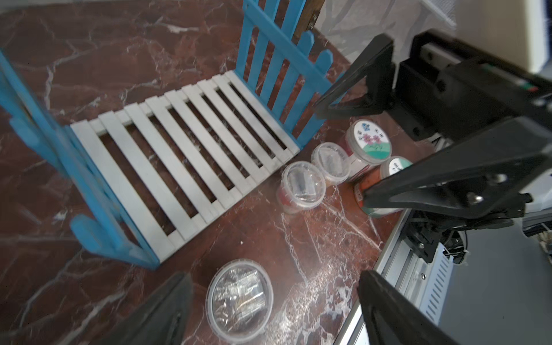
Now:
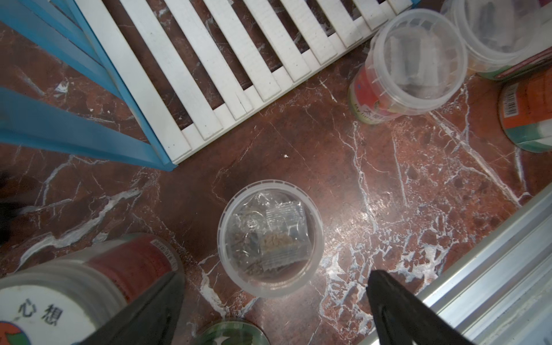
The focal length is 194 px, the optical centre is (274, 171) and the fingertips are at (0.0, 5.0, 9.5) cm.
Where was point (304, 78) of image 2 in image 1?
[249, 191]
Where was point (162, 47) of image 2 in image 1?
[152, 178]
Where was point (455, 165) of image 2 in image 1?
[342, 231]
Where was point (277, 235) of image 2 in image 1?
[244, 296]
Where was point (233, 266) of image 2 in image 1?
[218, 325]
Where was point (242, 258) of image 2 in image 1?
[223, 318]
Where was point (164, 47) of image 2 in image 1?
[153, 178]
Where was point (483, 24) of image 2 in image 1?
[329, 164]
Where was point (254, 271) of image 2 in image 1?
[232, 326]
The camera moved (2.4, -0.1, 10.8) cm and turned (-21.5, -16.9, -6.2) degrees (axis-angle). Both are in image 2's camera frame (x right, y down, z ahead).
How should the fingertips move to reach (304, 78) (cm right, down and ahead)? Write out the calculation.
Same point in image 1: (249, 191)
Lens distortion: small, but non-square pixels can throw off triangulation
Depth: about 18.3 cm
Right of the camera: about 2.8 cm
Down from the camera: about -8.3 cm
Offset = (right, down, depth) - fingertips = (2.8, -8.3, 18.3) - (0.0, 5.0, 9.5) = (2.8, -13.3, 8.8) cm
Would closing now pinch that exact spot? no
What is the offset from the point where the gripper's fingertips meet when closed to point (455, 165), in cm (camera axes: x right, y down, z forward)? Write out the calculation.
Same point in image 1: (342, 231)
Lens distortion: small
With the camera's turn undone = (342, 231) rotated by (21.5, 16.9, 6.2) degrees = (406, 170)
Disparity in x = 406 - 455 = -49 px
Pixels from centre = 406 - 274 = 132 px
Depth = (focal length * move right - pixels from centre * move ahead) / disparity = (194 * 2.4 - 132 * 10.8) / (-49) = (465.6 - 1425.6) / (-49) = -960 / (-49) = 19.6 cm
Right of the camera = (x - centre x) * depth / focal length = (455 - 274) * 19.6 / 194 = 18.3 cm
Down from the camera = (y - centre y) * depth / focal length = (165 - 171) * 19.6 / 194 = -0.6 cm
Offset = (right, down, depth) - fingertips = (18.3, -0.6, 19.6) - (0.0, 5.0, 9.5) = (18.3, -5.6, 10.1) cm
Would closing now pinch that exact spot? no
